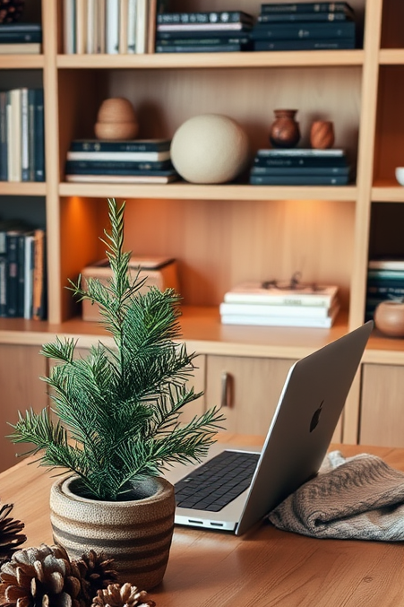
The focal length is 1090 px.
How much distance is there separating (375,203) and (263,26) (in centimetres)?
63

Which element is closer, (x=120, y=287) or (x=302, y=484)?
(x=120, y=287)

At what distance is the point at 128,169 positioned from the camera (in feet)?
10.6

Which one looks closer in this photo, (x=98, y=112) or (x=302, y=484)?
(x=302, y=484)

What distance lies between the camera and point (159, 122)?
137 inches

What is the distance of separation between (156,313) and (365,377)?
181 centimetres

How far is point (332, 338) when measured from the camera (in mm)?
3163

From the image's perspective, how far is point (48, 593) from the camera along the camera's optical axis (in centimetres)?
118

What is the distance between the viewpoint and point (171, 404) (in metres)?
1.33

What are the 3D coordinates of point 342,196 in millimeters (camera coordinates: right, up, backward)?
(386, 292, -3072)

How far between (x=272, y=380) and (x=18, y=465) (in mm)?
1268

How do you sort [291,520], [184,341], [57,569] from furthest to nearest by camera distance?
[184,341], [291,520], [57,569]

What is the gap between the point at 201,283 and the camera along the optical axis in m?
3.54

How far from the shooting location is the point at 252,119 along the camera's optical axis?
3402 mm

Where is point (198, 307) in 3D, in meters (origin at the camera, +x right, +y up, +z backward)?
(-0.01, -0.02, -3.53)

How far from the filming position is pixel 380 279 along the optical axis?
10.4 feet

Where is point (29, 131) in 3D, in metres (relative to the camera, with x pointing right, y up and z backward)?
(-0.52, 0.51, -3.24)

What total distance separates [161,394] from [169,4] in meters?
2.33

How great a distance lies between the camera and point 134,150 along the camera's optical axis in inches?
126

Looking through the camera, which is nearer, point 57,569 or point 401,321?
point 57,569

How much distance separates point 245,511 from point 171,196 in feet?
5.73

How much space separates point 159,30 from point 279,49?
13.6 inches

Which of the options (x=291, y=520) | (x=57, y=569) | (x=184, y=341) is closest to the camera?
(x=57, y=569)
